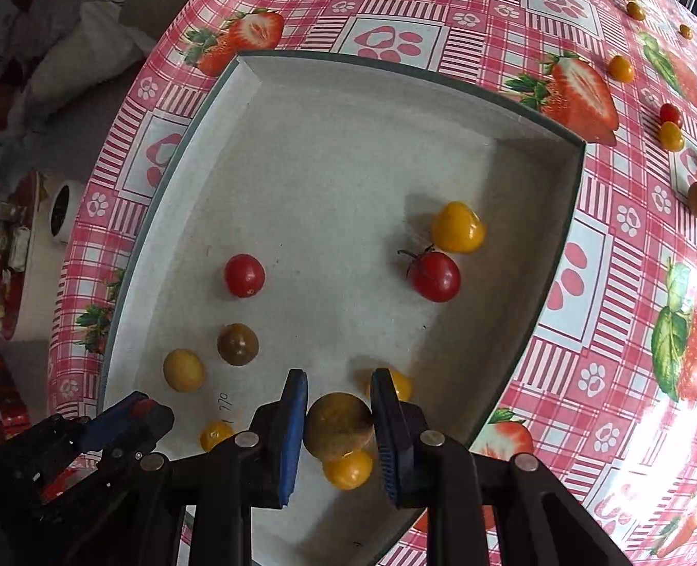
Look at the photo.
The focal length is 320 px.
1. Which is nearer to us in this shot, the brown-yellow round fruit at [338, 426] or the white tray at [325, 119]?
The brown-yellow round fruit
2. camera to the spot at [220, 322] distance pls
Approx. 17.9 cm
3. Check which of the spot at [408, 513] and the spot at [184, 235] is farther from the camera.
The spot at [184, 235]
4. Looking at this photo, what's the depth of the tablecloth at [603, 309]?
Approx. 13.1 cm
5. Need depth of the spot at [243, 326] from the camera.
Approx. 16.0 cm
